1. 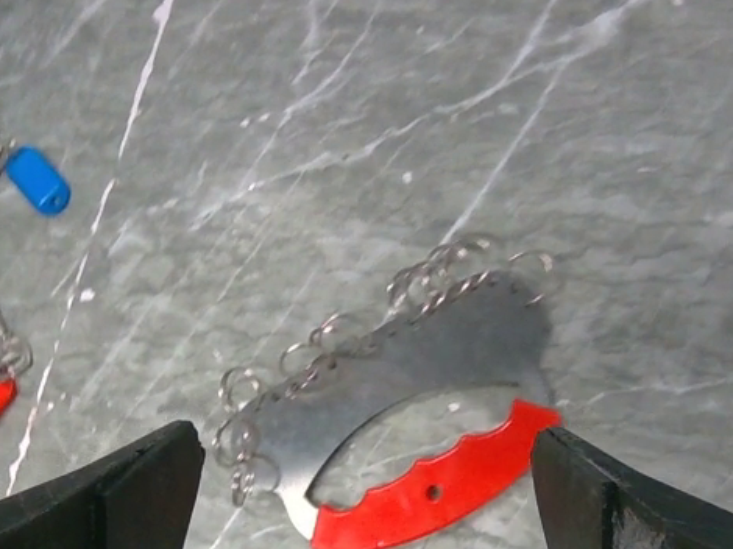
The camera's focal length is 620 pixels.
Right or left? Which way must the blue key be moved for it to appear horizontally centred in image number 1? Right.
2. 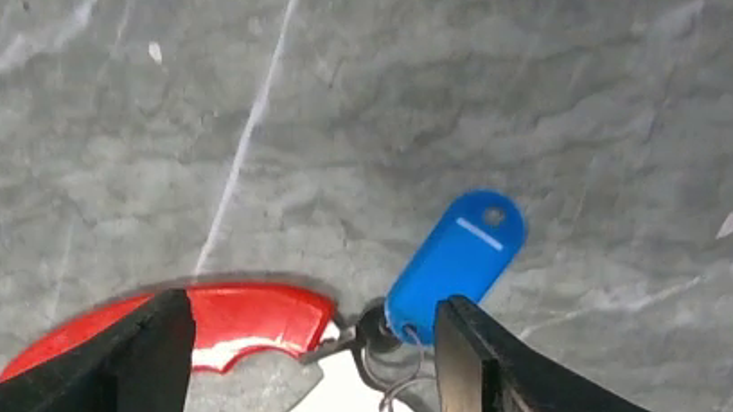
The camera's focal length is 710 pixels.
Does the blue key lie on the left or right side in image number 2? Right.
